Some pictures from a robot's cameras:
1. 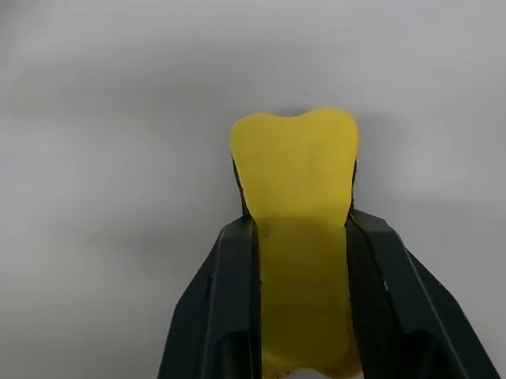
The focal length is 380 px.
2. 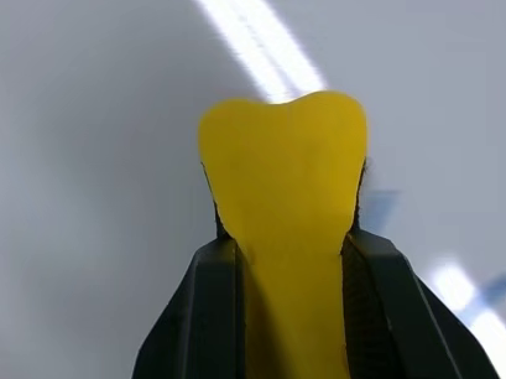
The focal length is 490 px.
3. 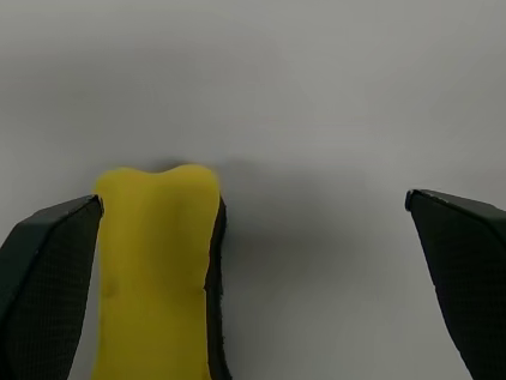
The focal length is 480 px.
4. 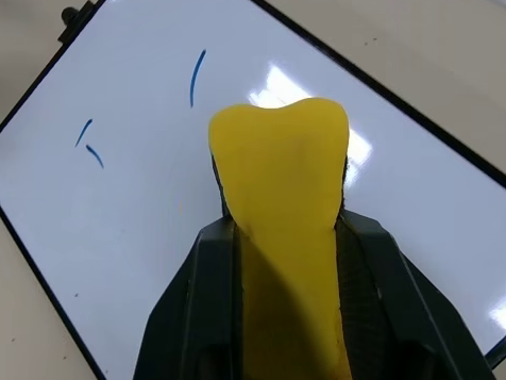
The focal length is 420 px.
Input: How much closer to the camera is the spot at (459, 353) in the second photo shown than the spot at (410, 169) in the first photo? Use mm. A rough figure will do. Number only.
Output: 59
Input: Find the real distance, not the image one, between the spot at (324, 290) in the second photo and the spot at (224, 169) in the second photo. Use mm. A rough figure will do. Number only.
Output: 30
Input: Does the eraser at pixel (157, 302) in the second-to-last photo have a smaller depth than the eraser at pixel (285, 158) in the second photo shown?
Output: Nope
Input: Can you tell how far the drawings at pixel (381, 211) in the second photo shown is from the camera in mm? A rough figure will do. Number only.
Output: 126
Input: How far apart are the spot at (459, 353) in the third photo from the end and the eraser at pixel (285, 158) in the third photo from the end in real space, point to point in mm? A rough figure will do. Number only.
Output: 48
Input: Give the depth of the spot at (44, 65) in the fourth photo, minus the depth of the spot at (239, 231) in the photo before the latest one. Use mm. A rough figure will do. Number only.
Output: 143
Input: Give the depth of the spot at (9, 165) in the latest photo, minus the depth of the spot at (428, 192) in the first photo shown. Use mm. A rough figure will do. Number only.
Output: 144
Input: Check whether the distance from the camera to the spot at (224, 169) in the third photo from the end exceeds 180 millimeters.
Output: Nope
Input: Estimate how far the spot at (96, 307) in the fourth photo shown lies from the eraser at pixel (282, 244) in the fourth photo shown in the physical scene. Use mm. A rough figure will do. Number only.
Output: 173
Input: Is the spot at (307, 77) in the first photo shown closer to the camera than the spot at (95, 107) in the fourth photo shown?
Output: Yep
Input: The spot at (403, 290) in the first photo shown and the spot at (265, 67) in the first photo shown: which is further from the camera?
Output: spot at (265, 67) in the first photo shown
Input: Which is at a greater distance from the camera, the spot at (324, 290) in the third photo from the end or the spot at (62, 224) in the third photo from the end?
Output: spot at (62, 224) in the third photo from the end
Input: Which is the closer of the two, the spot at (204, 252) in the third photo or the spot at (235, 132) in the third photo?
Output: spot at (204, 252) in the third photo
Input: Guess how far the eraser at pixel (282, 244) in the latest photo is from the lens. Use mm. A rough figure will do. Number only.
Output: 93
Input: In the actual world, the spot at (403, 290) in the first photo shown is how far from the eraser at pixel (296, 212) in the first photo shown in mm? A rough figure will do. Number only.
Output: 33
